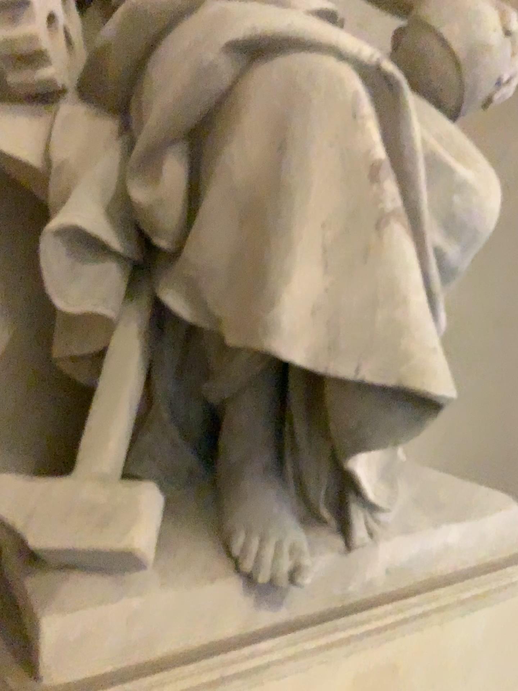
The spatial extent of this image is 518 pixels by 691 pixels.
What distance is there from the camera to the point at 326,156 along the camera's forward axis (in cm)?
99

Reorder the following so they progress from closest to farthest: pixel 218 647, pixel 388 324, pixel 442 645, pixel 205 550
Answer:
1. pixel 388 324
2. pixel 218 647
3. pixel 205 550
4. pixel 442 645

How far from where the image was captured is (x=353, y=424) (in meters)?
1.00

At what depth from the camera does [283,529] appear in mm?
1285

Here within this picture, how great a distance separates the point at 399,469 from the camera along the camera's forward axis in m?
1.78

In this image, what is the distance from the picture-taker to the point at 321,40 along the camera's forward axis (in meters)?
1.04

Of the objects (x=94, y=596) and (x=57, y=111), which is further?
(x=57, y=111)

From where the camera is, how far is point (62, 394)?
2.04 m

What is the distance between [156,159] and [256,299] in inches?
17.2

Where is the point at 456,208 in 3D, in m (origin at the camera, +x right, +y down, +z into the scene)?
(0.46, -0.32, 1.38)

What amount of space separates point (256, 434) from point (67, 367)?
1.87 feet

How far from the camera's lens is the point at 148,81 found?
4.46ft

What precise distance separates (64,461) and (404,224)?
1.46 meters

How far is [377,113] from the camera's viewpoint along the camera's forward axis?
107 centimetres

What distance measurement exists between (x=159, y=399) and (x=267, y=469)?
1.17 feet

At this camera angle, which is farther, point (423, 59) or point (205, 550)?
point (423, 59)

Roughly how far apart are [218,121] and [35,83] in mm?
602

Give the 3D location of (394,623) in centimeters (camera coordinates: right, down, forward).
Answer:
(32, 66, 138)

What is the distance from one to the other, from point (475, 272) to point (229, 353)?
181 centimetres

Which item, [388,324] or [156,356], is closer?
[388,324]

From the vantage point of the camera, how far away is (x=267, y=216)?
3.35 feet

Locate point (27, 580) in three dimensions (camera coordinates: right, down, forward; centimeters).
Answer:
(-47, 47, 117)

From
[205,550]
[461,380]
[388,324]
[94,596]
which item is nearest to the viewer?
[388,324]
